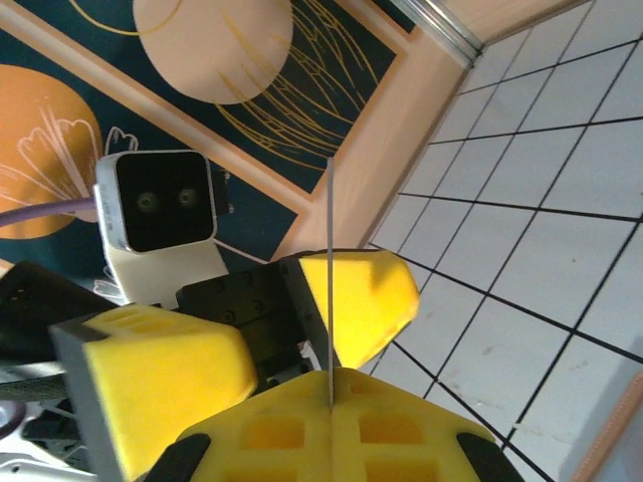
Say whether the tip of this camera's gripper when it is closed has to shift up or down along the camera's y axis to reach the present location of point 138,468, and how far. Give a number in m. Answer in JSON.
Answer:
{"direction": "down", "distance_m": 0.017}

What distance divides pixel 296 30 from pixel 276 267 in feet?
2.007

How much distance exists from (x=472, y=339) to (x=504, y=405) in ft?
0.240

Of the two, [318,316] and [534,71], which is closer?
[318,316]

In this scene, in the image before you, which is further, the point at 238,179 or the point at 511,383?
the point at 238,179

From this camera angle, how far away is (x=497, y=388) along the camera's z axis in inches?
13.14

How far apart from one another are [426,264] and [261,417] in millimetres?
465

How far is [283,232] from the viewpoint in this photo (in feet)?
2.404

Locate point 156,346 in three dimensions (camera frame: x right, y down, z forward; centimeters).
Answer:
(-3.9, 2.4, 9.3)

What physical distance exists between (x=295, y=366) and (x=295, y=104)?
589mm

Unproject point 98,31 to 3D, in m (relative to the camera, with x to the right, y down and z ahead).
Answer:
(-0.341, -0.328, 0.602)

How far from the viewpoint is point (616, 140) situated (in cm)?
35.9

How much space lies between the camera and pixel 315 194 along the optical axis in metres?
0.737

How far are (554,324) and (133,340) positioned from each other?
1.076 feet

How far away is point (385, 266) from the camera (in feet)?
0.498

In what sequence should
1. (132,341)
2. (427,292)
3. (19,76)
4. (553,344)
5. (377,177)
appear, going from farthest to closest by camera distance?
(377,177), (19,76), (427,292), (553,344), (132,341)

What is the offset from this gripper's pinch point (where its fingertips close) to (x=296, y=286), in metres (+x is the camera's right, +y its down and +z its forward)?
(-0.014, -0.014, 0.099)

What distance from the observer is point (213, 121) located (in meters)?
0.668

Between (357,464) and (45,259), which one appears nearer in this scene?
(357,464)

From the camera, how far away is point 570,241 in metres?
0.347

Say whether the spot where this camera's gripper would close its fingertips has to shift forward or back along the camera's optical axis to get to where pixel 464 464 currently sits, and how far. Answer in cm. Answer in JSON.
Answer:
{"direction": "back", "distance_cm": 3.9}

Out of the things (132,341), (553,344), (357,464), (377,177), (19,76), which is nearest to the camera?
(357,464)

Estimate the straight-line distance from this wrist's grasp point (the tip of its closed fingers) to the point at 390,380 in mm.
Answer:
391

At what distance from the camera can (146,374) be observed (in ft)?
0.303

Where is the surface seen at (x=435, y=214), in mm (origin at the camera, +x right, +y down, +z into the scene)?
(159, -43, 553)

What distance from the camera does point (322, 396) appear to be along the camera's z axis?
76mm

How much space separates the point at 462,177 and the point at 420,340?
237mm
